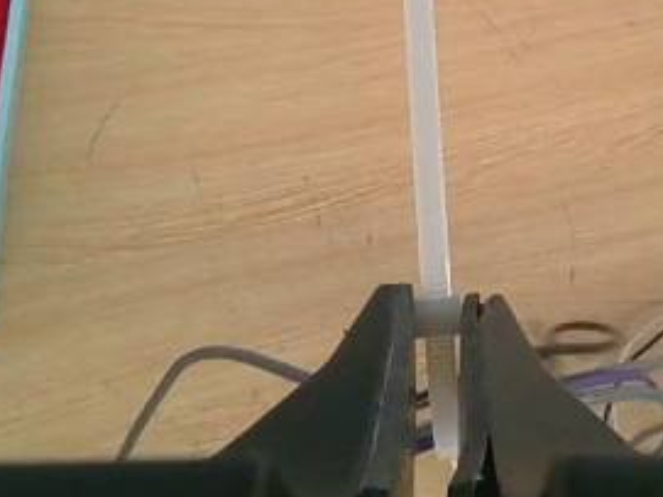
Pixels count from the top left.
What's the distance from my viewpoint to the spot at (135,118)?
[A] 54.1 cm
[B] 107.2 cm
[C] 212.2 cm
[A]
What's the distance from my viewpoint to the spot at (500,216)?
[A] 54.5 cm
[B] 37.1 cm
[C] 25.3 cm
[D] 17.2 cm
[A]
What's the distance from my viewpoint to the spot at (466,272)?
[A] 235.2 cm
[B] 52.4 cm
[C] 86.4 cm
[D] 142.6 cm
[B]
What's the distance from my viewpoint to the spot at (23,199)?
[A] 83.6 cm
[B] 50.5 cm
[B]
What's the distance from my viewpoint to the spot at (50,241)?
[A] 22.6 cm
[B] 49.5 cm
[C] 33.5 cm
[B]
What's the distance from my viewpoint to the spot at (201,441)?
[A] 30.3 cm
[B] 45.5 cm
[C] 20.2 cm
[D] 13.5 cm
[B]
